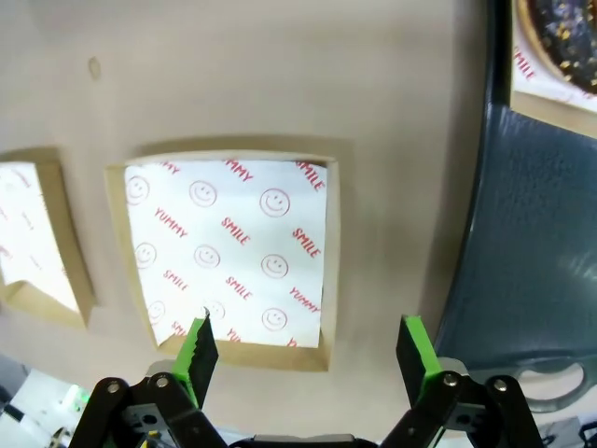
- Depth of pixel (x=591, y=180) from the viewer? Answer in cm. Digits only.
= 15.9
- I'd like to know which is nearer the camera: pixel (x=377, y=43) or pixel (x=350, y=255).
= pixel (x=377, y=43)
- pixel (x=378, y=315) or pixel (x=429, y=184) nearer to camera
= pixel (x=429, y=184)
- Can you tell if pixel (x=256, y=212) is closer to the camera than pixel (x=401, y=84)? Yes or no?
= no
- what's the real distance pixel (x=429, y=184) to pixel (x=350, y=255)
Answer in cm. Digits only.
= 6.4
- Taking depth into account, what's the distance between pixel (x=591, y=180) and pixel (x=378, y=315)? Answer in cm. Digits only.
= 17.5
